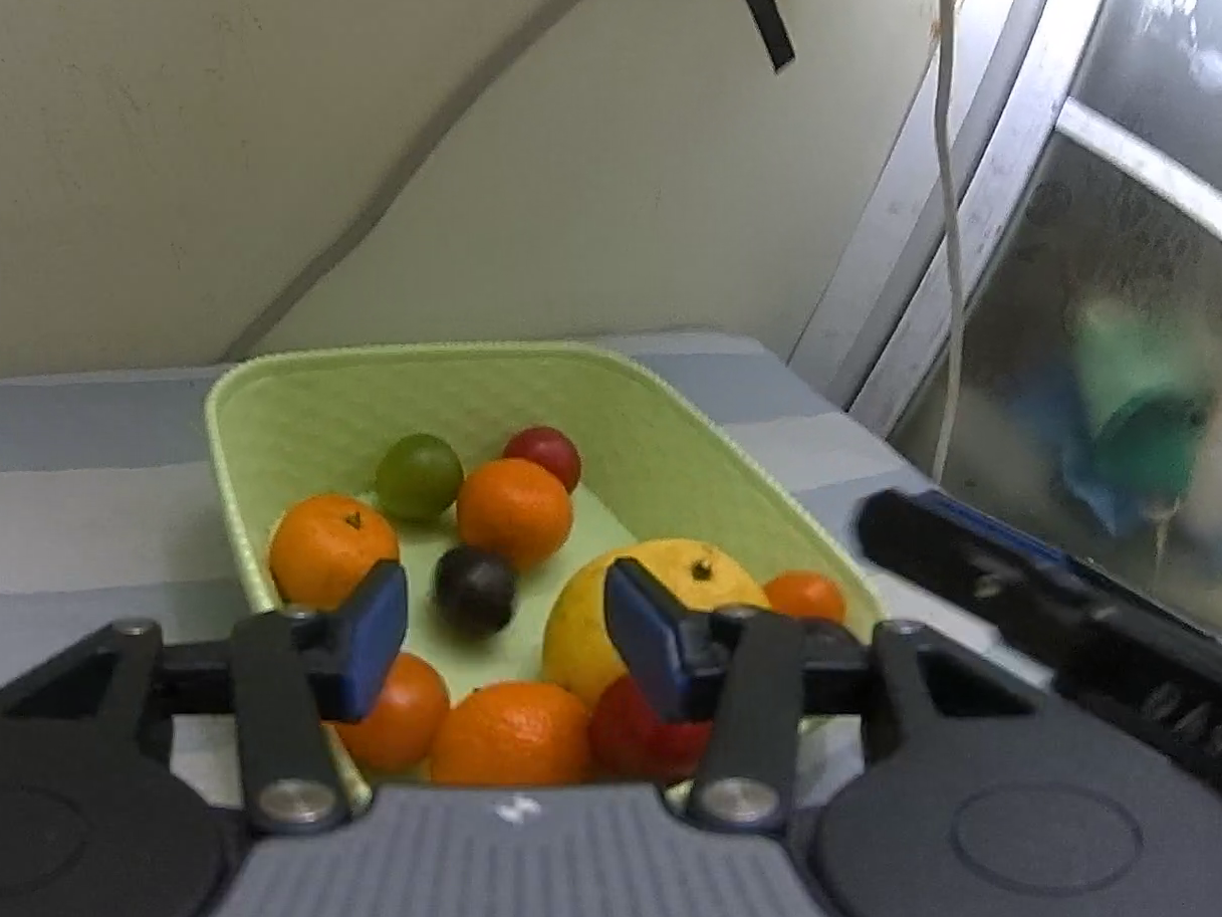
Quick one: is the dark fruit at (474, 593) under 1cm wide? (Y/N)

N

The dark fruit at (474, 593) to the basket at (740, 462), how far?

Close to 10.7cm.

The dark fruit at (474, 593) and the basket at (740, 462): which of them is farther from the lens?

The basket, by depth.

